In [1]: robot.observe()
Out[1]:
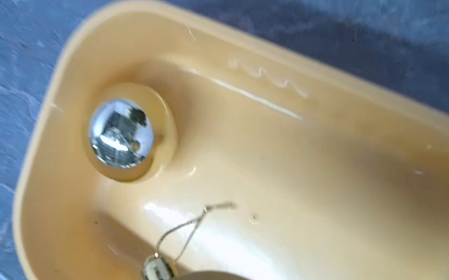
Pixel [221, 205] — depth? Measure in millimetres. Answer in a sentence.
The distance from the camera to pixel [221, 205] is 230mm.
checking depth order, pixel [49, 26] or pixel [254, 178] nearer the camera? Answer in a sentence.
Of pixel [49, 26] and pixel [254, 178], the one in front from the camera's view is pixel [254, 178].
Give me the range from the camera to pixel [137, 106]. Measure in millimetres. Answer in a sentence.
Seen from the camera, pixel [137, 106] lies at a depth of 204mm.
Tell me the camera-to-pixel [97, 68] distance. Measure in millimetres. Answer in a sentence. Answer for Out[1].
From where the picture was taken, pixel [97, 68] is about 208mm away.
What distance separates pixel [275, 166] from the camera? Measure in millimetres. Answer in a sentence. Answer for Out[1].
Relative to the camera, pixel [275, 166] sits at a depth of 223mm.
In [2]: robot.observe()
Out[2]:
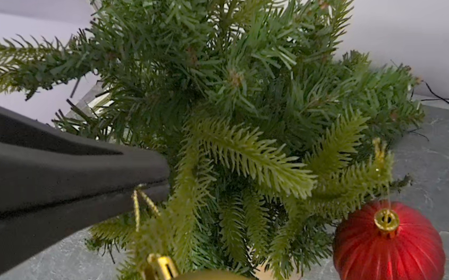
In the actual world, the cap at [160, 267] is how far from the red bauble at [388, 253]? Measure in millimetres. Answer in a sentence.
Going straight from the cap at [160, 267] to the red bauble at [388, 253] covers 134mm.
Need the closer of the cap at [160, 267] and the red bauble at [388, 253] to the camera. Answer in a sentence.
Of the cap at [160, 267] and the red bauble at [388, 253], the one in front from the camera's view is the cap.
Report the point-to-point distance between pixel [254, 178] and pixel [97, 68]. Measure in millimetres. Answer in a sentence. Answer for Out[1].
Between pixel [254, 178] and pixel [97, 68], the distance is 113mm.
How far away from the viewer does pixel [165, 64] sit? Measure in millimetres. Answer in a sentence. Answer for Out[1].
Relative to the camera, pixel [165, 64] sits at a depth of 242mm.
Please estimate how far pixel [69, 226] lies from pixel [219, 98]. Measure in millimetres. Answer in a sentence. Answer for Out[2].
The actual distance between pixel [69, 226] and pixel [219, 98] is close to 104mm.
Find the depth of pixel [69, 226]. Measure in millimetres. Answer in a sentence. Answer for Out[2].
Looking through the camera, pixel [69, 226] is about 96mm away.
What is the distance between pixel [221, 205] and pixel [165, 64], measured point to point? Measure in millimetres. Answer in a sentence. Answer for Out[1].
Pixel [221, 205] and pixel [165, 64] are 96mm apart.
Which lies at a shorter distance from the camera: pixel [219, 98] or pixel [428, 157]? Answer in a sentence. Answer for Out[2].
Of the two, pixel [219, 98] and pixel [428, 157], the one nearest the camera is pixel [219, 98].
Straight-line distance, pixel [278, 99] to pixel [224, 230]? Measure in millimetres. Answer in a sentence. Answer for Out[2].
Pixel [278, 99] and pixel [224, 230] sit about 97mm from each other.
